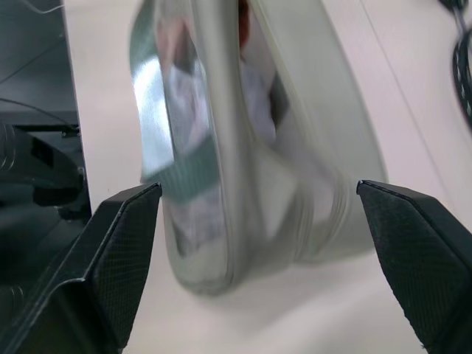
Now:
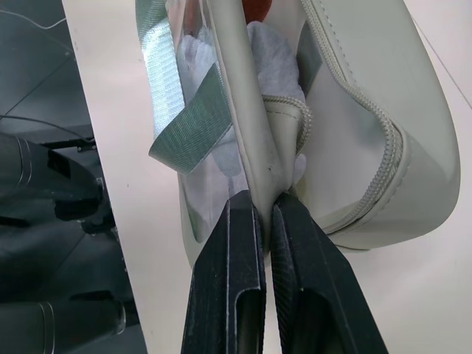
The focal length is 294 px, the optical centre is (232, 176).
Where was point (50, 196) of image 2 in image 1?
[30, 182]
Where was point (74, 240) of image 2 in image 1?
[50, 225]
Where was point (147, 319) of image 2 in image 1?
hidden
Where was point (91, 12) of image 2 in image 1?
[89, 21]
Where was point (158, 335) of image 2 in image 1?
hidden
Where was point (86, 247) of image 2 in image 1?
[61, 233]
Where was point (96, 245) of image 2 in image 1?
[71, 232]
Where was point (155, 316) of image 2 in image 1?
hidden
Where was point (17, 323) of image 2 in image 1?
out of view
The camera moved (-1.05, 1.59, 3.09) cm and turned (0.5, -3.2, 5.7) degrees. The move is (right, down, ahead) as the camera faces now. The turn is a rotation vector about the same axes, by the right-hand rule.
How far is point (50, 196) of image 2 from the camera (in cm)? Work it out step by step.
In image 1: (30, 182)
Lens distortion: small
With the camera's turn undone = (30, 182) rotated by (-0.5, 3.2, -5.7) degrees = (55, 203)
Shift in y = 203 - 196 = 7 px, too small to triangulate
Depth: about 50.7 cm
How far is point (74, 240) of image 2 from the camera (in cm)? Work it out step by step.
In image 1: (50, 225)
Lens distortion: small
With the camera's turn undone = (50, 225) rotated by (-0.5, 3.2, -5.7) degrees = (77, 243)
Shift in x = 77 - 74 = 3 px, too small to triangulate
Depth: about 85.5 cm
